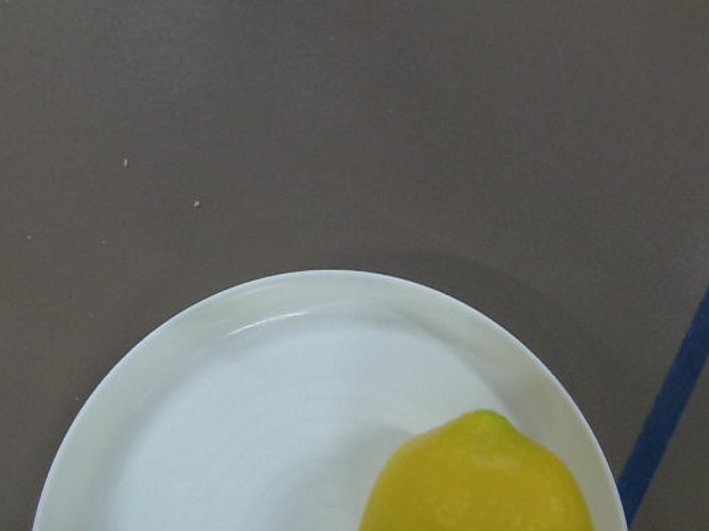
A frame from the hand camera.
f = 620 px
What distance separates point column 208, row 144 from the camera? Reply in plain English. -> The range from the camera to point column 208, row 144 is 0.237 meters.
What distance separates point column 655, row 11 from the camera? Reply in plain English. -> The range from the camera to point column 655, row 11 is 0.242 meters.
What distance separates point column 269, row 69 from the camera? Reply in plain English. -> The range from the camera to point column 269, row 69 is 0.242 meters.
